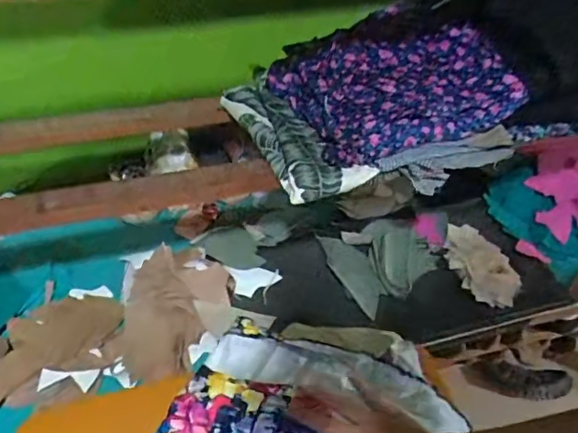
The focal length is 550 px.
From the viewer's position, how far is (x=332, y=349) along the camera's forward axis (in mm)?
590

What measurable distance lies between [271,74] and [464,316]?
459 millimetres

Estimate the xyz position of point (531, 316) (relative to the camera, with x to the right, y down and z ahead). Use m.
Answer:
(0.372, 0.152, 0.824)

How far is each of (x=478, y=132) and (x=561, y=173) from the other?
18.29 inches

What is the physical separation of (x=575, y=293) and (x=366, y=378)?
47.8 centimetres

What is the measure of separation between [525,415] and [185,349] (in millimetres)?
1016

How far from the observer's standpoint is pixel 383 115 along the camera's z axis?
23.94 inches

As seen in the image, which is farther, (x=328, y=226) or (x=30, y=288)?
(x=328, y=226)

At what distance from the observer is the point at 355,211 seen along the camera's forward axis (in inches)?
37.55

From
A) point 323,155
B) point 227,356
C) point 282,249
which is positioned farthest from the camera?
point 282,249

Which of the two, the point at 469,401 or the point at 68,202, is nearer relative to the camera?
the point at 68,202

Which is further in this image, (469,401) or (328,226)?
(469,401)

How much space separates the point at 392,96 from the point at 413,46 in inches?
5.02

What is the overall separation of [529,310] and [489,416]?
0.686 metres

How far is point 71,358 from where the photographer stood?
0.731 meters

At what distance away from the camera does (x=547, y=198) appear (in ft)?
3.209

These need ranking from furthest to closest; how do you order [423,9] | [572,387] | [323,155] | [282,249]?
[572,387]
[282,249]
[423,9]
[323,155]

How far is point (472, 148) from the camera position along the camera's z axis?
64.2cm

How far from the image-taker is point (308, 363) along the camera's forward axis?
591mm

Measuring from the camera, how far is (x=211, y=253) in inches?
33.86

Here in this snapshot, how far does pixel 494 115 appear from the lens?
0.634 metres

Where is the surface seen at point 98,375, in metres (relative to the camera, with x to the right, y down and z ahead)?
(-0.247, 0.207, 0.713)

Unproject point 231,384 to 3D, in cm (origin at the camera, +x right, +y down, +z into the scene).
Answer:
(-6.0, 17.6, 56.8)
